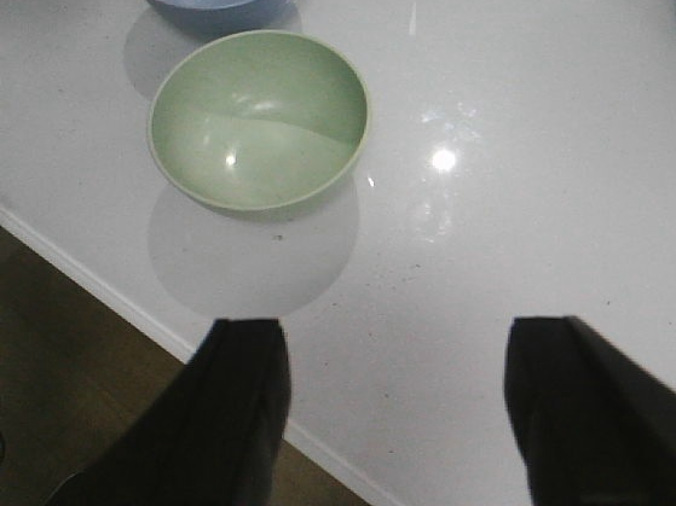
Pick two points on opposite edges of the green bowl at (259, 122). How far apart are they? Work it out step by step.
True size ~ 13.1 cm
Edge pixels: (150, 120), (368, 120)
Size in the image = 368 - 150 = 218 px
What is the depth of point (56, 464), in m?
1.037
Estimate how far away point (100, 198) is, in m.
0.398
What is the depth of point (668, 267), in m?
0.382
